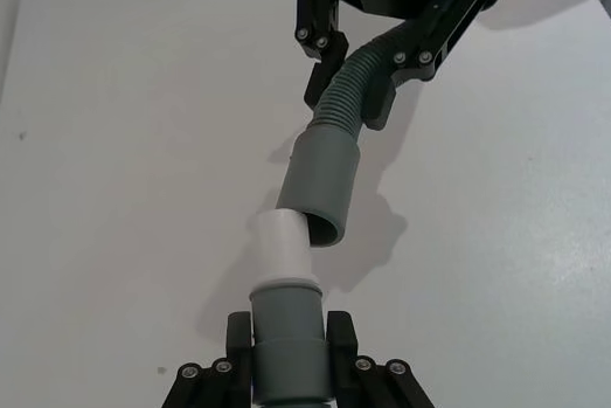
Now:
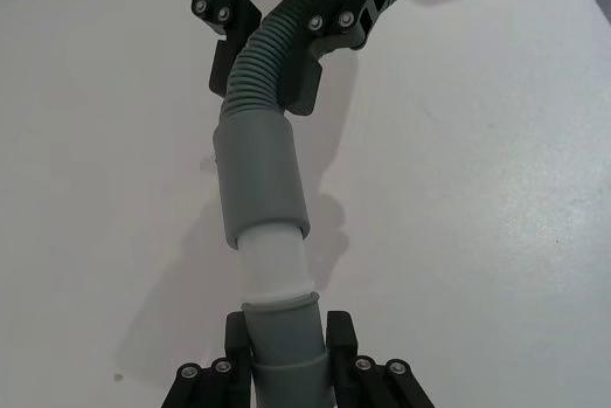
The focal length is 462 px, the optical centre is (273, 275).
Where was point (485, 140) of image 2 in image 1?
[528, 170]
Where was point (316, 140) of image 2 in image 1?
[369, 157]
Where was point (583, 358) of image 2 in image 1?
[610, 377]
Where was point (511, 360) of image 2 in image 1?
[540, 373]
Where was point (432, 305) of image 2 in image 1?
[469, 316]
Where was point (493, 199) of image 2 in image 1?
[532, 224]
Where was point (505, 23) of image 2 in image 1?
[553, 66]
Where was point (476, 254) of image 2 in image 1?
[513, 273]
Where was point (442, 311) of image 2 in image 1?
[477, 322]
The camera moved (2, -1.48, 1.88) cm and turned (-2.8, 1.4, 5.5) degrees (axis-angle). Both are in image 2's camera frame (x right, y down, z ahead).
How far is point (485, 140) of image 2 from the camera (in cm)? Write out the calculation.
Same point in image 1: (528, 170)
Lens distortion: small
Without the rotation = (528, 170) rotated by (2.8, -1.4, -5.5) degrees = (505, 124)
Parallax in x = 505 - 485 = 20 px
Pixels from centre = 505 - 273 = 232 px
Depth = (focal length · move right - pixels from centre · move ahead) / parallax = (462 · 2 - 232 · 1.88) / 20 = (924 - 436.16) / 20 = 487.84 / 20 = 24.4 cm
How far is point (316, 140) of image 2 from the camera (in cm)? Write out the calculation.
Same point in image 1: (369, 157)
Lens distortion: small
Without the rotation = (369, 157) rotated by (2.8, -1.4, -5.5) degrees = (346, 125)
Parallax in x = 346 - 316 = 30 px
Pixels from centre = 346 - 273 = 73 px
Depth = (focal length · move right - pixels from centre · move ahead) / parallax = (462 · 2 - 73 · 1.88) / 30 = (924 - 137.24) / 30 = 786.76 / 30 = 26.2 cm
